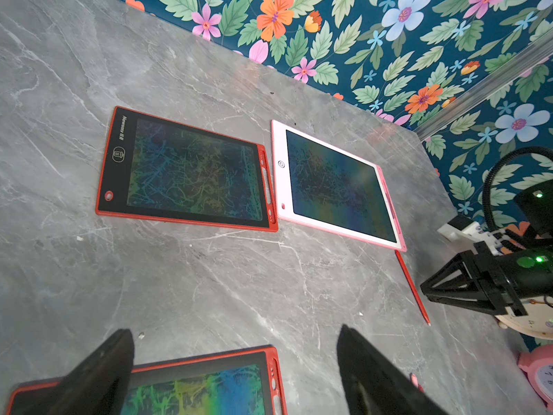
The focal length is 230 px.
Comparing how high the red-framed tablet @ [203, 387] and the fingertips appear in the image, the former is lower.
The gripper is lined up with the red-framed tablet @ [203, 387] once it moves 3.6 centimetres left and 14.4 centimetres down.
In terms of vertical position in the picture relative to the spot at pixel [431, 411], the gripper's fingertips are further up.
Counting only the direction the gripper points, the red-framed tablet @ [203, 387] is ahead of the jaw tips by 5.7 centimetres.
